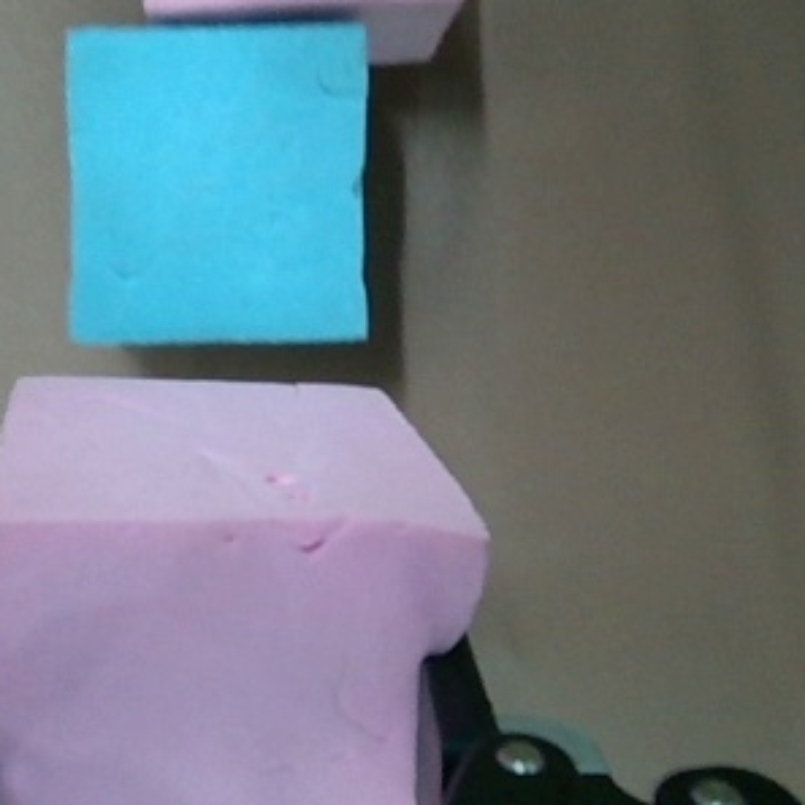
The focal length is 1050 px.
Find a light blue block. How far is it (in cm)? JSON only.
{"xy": [218, 134], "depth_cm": 20.5}
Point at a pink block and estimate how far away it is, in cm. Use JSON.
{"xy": [231, 565], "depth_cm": 12.9}
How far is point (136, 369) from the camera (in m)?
0.262
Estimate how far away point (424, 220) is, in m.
0.266
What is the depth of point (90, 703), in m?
0.128
